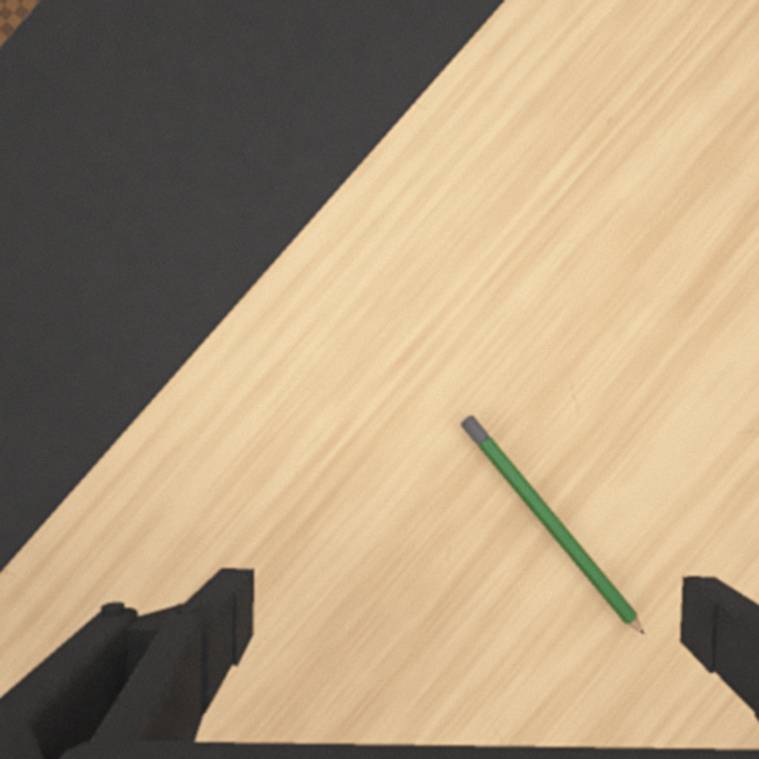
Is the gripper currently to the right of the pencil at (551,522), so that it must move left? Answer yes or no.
No.
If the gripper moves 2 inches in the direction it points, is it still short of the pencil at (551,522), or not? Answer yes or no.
Yes.
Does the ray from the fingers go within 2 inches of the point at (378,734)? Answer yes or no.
No.
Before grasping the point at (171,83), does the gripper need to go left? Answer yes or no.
Yes.
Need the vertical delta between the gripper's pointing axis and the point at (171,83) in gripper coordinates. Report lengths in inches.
Jog 7.2 inches up.
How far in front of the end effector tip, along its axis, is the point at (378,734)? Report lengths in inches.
The point at (378,734): 4.7 inches.
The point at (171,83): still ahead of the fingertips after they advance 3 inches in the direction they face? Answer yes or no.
Yes.
